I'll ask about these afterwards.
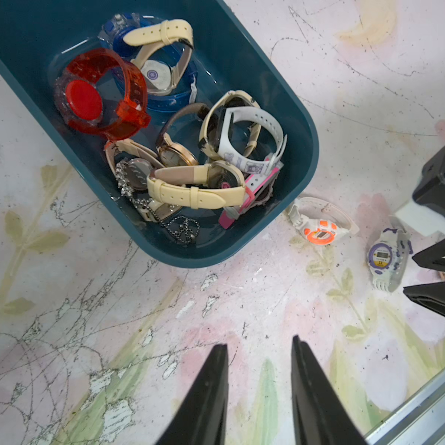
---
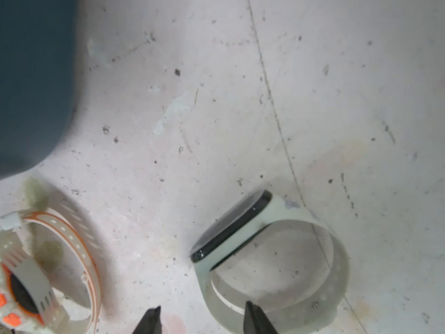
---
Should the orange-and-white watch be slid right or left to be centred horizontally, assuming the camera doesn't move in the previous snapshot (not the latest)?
Left.
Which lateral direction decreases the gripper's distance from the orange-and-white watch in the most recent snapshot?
Left.
